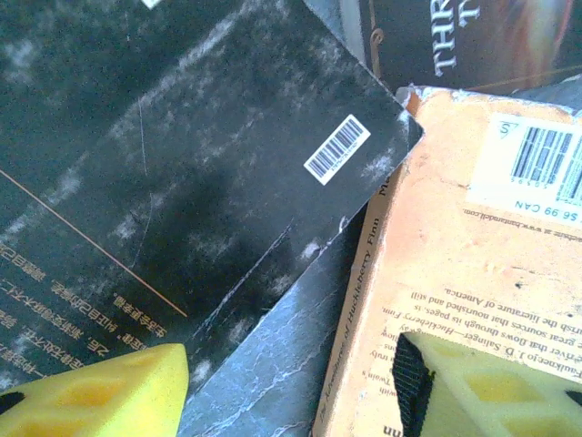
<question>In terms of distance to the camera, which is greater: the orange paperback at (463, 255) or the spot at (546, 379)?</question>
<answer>The orange paperback at (463, 255)</answer>
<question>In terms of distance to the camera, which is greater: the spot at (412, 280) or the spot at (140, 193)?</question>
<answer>The spot at (412, 280)</answer>
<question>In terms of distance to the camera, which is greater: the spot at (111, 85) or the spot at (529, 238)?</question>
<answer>The spot at (529, 238)</answer>
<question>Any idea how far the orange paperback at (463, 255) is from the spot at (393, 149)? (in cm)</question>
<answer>4.9 cm</answer>
